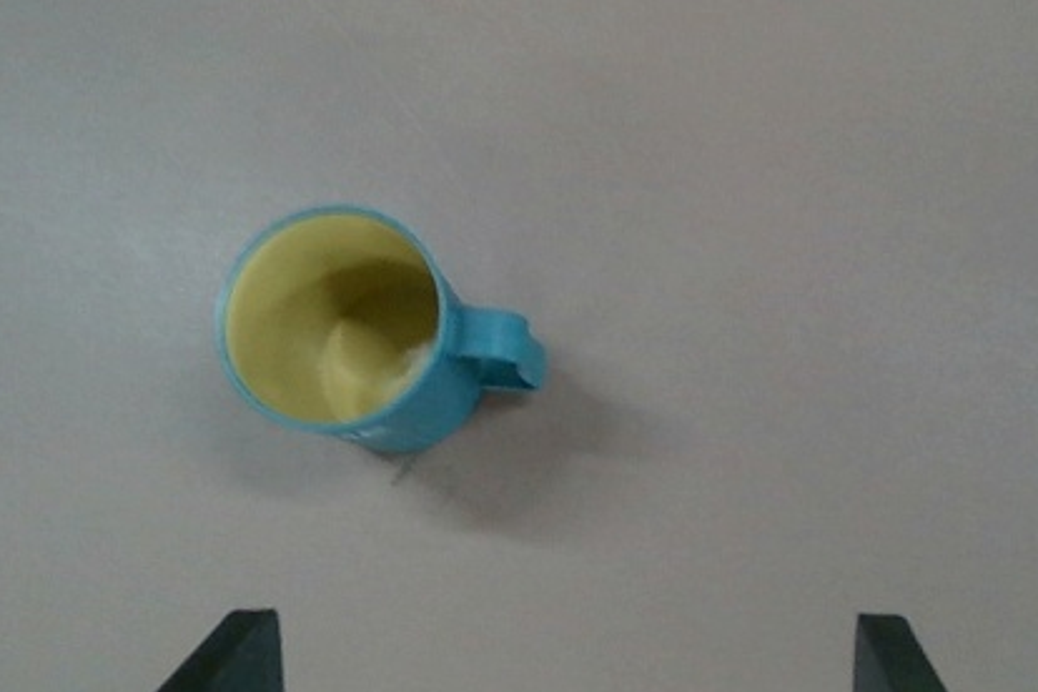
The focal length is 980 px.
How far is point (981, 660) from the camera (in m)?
0.392
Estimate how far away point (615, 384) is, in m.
0.430
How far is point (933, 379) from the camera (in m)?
0.423
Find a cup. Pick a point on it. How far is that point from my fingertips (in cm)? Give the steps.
Where the fingertips would meet: at (568, 671), depth ≈ 16.4 cm
Cup: at (347, 337), depth ≈ 43.3 cm
Forward = object depth − fingertip depth = 43.3 − 16.4 = 26.9 cm
Right of the fingertips ≈ -11.5 cm
Down from the fingertips ≈ -4.7 cm
Distance = √(forward² + right² + down²) = √(26.9² + (-11.5)² + (-4.7)²) = 29.6 cm
